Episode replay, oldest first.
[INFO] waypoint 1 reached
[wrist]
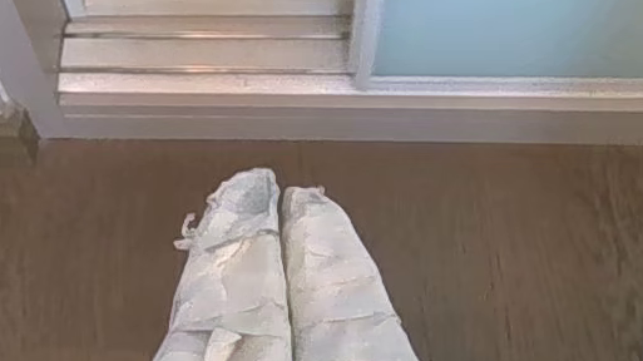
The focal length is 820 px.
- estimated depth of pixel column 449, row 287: 0.78 m
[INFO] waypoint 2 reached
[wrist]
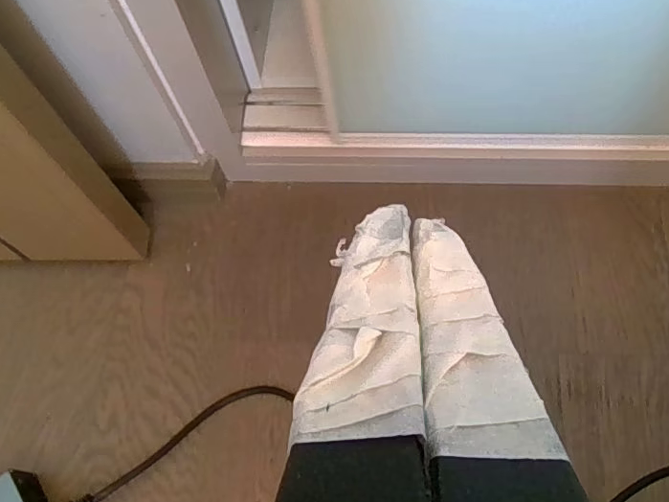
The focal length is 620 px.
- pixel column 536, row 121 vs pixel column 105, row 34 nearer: pixel column 105, row 34
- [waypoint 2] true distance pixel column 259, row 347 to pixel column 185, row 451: 0.14 m
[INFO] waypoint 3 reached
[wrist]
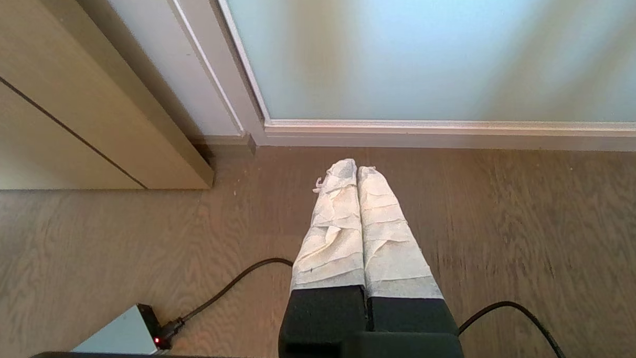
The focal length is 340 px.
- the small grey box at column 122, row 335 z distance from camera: 0.62 m
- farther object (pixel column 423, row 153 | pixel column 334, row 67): pixel column 423, row 153
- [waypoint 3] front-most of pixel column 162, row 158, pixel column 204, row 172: pixel column 162, row 158
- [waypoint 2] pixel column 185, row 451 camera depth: 0.71 m
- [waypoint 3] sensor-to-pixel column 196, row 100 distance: 0.67 m
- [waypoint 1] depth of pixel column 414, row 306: 0.77 m
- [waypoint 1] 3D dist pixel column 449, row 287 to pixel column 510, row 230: 0.09 m
